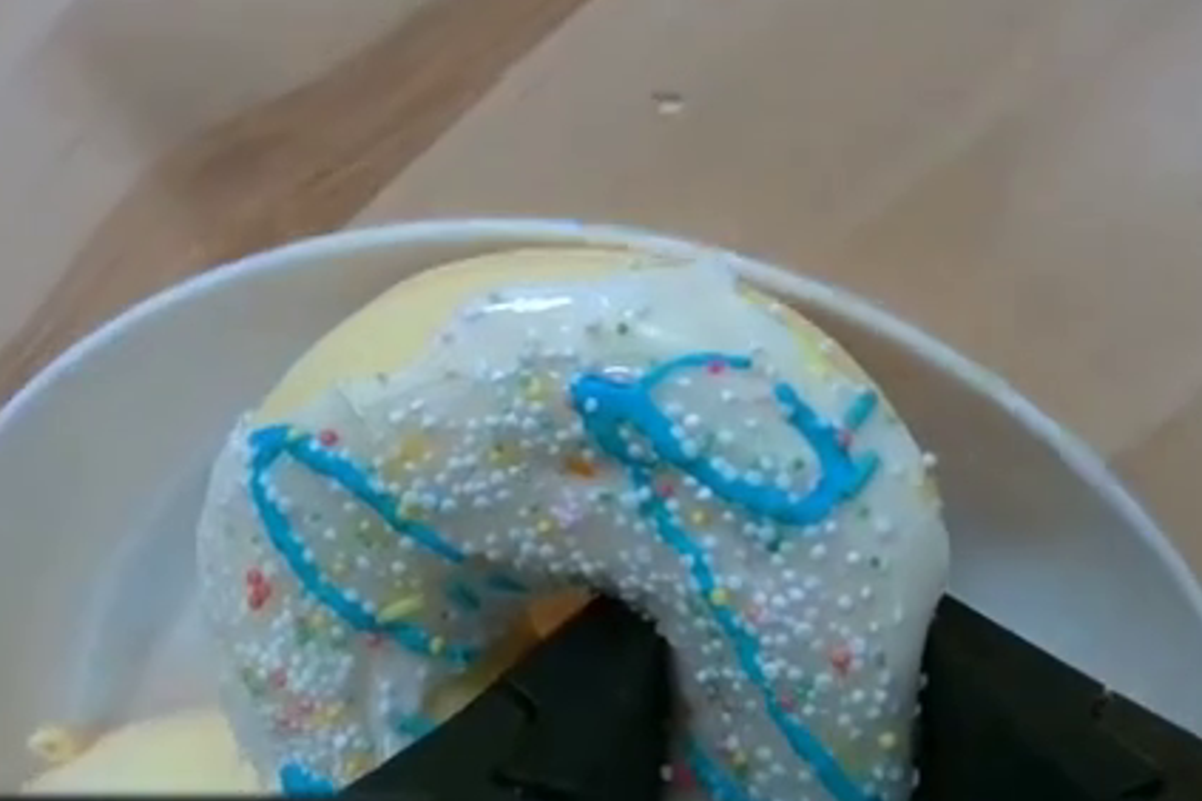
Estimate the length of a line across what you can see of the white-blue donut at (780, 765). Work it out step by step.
True size ≈ 7.1 cm
Opposite edges: (197, 549), (925, 636)
Size in pixels = √((925 − 197)² + (636 − 549)²) = 733 px
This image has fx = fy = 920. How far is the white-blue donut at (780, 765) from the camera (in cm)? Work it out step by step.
Depth = focal length × true size / size in pixels = 920 × 7.1 / 733 = 8.9 cm
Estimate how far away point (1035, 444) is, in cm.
11.8
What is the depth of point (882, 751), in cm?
8.5
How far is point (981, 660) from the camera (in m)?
0.082
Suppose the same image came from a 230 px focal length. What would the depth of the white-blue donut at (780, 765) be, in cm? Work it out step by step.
Depth = focal length × true size / size in pixels = 230 × 7.1 / 733 = 2.2 cm
